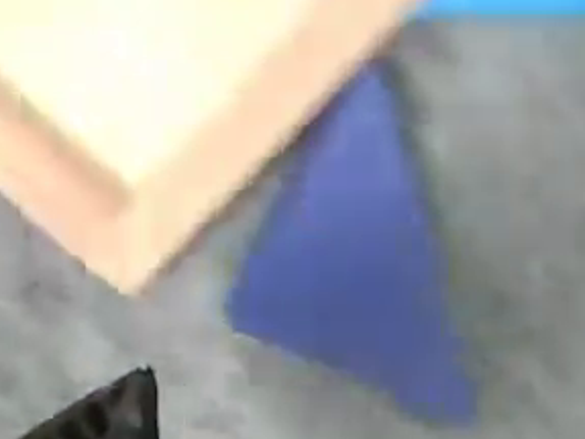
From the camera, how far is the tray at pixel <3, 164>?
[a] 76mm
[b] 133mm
[b] 133mm
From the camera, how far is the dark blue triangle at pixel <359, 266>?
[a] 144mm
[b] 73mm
[a] 144mm
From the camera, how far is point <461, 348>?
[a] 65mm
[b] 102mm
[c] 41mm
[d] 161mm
[d] 161mm
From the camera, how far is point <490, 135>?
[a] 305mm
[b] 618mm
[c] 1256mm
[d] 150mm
[d] 150mm
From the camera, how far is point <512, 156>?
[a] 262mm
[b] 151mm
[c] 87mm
[b] 151mm
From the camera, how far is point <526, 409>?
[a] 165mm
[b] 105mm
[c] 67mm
[a] 165mm
